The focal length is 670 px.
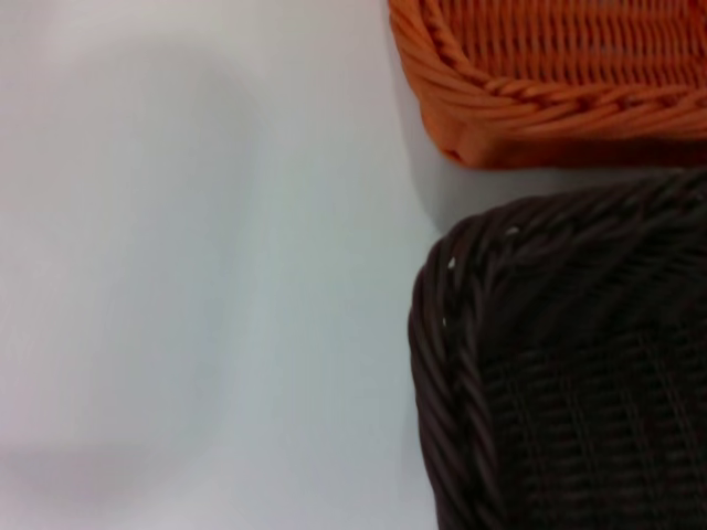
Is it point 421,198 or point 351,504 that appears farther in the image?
point 421,198

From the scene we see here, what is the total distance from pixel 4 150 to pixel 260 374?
0.13 m

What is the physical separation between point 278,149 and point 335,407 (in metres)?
0.10

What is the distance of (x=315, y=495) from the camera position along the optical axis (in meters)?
0.24

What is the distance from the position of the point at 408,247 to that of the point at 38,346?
14.1 centimetres

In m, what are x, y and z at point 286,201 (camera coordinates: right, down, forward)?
(-0.030, -0.026, 0.265)

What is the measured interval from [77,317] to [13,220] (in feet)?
0.14

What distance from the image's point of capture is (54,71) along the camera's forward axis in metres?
0.26

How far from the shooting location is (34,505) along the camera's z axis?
0.23m

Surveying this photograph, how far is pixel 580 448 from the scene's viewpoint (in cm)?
25.4

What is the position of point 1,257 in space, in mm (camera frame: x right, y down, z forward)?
(-129, -3, 243)

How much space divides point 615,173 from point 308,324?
148 mm

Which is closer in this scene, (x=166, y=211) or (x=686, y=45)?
(x=166, y=211)

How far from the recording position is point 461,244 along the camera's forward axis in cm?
17.1

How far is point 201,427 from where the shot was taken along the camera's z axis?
0.787 feet

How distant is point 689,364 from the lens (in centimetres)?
26.9

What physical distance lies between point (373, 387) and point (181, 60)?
5.98 inches

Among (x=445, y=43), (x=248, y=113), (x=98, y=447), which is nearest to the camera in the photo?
(x=445, y=43)

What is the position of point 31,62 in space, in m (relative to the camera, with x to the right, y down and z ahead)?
(-0.128, -0.079, 0.262)

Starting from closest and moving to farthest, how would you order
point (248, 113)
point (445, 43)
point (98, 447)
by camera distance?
point (445, 43)
point (98, 447)
point (248, 113)

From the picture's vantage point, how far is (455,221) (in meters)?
0.28

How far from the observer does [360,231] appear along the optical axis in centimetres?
26.7

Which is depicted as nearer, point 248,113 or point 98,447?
point 98,447
